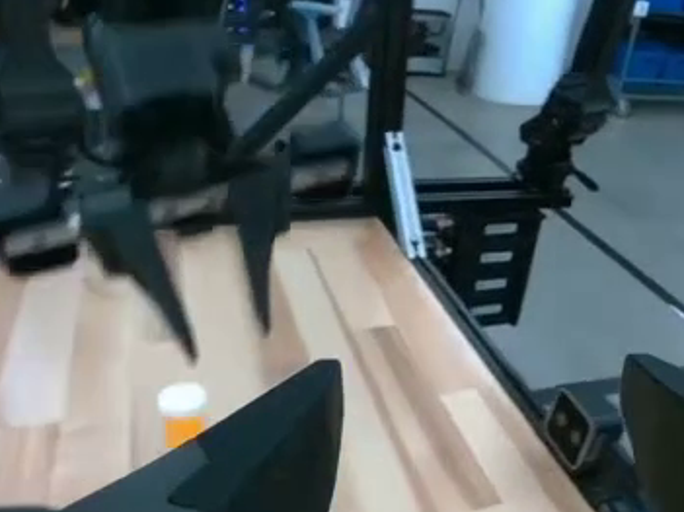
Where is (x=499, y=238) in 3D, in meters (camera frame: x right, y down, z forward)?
(0.219, -0.024, 0.856)

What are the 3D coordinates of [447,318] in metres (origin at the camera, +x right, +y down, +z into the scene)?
(0.102, 0.060, 0.596)

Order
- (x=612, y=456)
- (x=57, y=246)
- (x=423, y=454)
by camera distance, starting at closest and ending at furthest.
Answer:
(x=57, y=246), (x=612, y=456), (x=423, y=454)

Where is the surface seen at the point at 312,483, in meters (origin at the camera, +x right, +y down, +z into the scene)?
(-0.004, 0.031, 0.087)

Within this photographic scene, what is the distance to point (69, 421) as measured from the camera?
0.454m

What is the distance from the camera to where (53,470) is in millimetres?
416

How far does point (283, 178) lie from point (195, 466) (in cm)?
27.8

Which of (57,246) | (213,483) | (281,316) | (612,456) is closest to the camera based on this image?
(213,483)

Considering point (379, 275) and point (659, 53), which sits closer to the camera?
point (379, 275)

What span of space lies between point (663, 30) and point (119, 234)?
5746mm

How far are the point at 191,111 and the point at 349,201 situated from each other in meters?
0.496

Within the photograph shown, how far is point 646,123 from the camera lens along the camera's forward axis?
495.0 centimetres

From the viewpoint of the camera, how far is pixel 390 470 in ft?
1.387

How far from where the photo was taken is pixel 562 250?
9.438 ft

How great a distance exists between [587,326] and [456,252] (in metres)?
1.671

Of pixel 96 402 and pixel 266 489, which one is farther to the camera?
pixel 96 402

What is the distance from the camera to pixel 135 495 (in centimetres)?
6.4

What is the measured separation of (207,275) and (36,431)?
232 millimetres

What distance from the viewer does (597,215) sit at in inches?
128.34

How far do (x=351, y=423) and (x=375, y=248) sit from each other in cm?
29.0

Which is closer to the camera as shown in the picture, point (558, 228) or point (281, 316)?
point (281, 316)

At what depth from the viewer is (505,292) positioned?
89.7cm

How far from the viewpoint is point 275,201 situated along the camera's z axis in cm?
33.4
